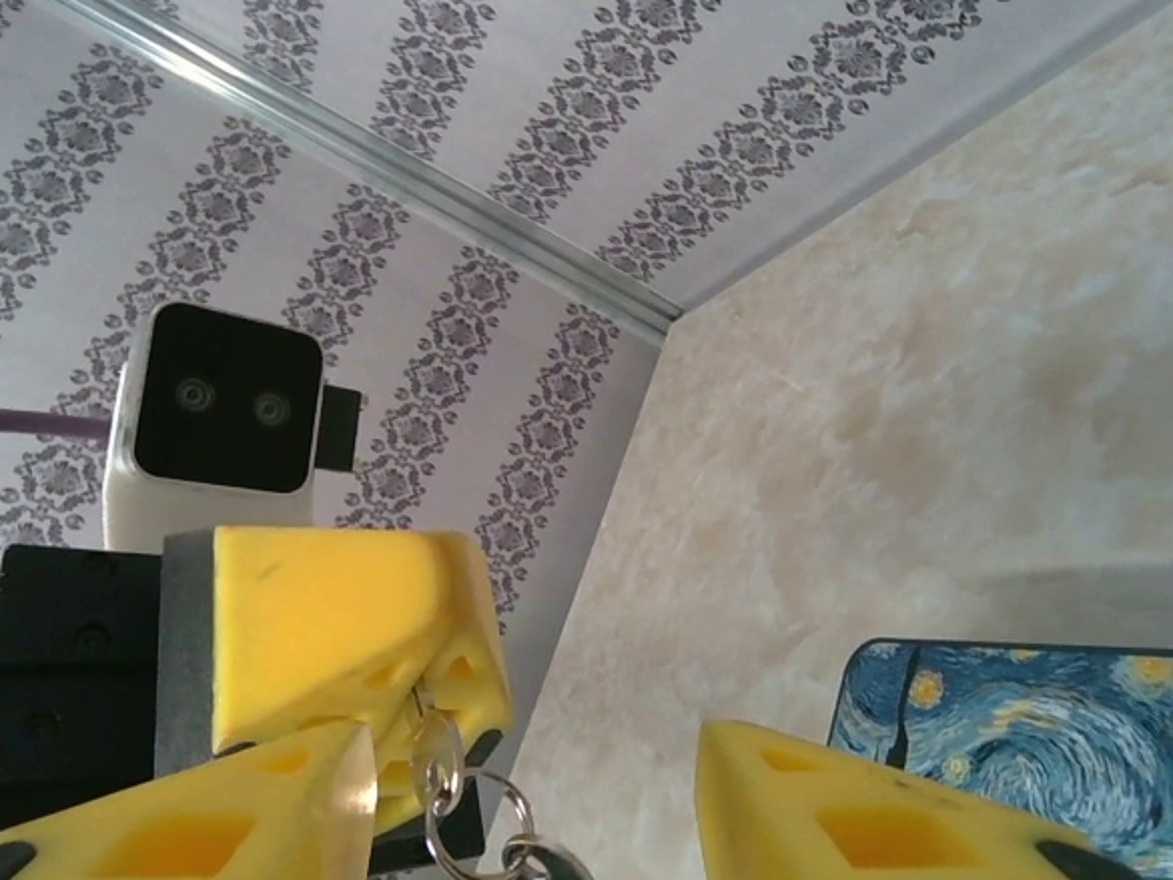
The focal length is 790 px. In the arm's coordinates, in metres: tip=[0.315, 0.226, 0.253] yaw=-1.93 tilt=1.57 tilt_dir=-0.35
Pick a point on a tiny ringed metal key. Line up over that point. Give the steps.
Tiny ringed metal key: at (430, 746)
Spot straight below the gripper: right of the image
Error right in the image ≈ -0.028 m
Error up in the image ≈ 0.024 m
Image right, in the arm's axes = (cos(yaw), sin(yaw)) = (cos(-1.93), sin(-1.93)) = (-0.352, -0.936)
Image up, in the arm's axes = (-sin(yaw), cos(yaw)) = (0.936, -0.352)
Move = error right · image right + error up · image up = -0.028 · (-0.352, -0.936) + 0.024 · (0.936, -0.352) = (0.032, 0.018) m
Target = tip + move = (0.315, 0.226) + (0.032, 0.018) = (0.347, 0.244) m
Length of the move = √(0.032² + 0.018²) = 0.037 m
Lined up already (within 0.02 m)? 0.037 ≥ 0.02, so no
